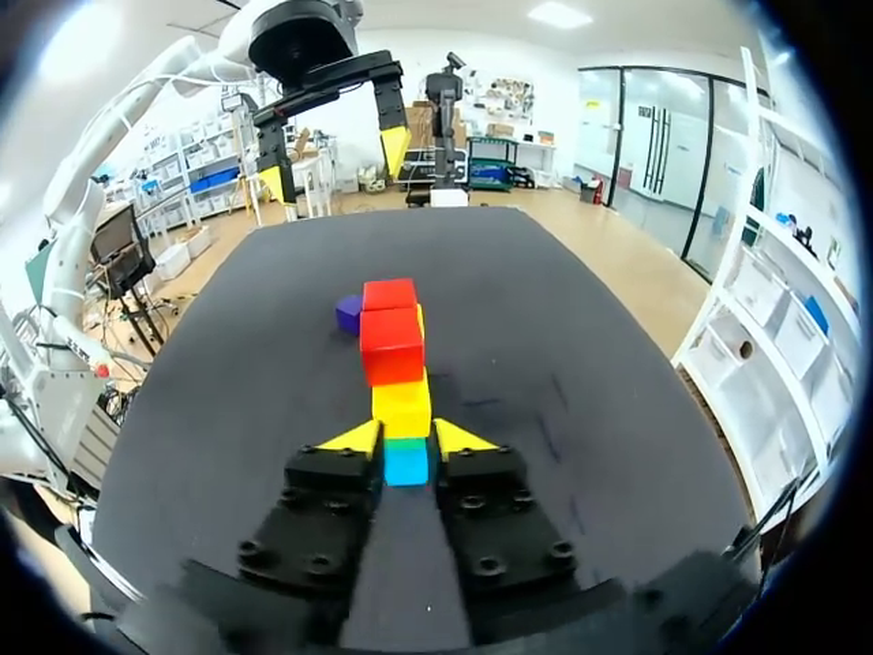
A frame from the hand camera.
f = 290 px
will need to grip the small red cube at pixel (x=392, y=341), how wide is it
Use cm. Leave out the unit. 3.0
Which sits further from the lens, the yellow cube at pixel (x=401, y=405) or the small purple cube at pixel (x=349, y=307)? small purple cube
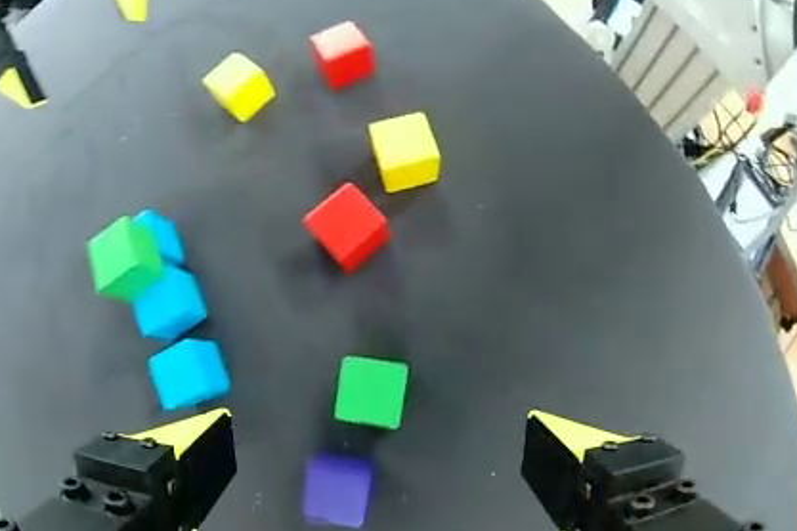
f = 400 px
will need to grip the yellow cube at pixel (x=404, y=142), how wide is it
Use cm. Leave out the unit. 3.2
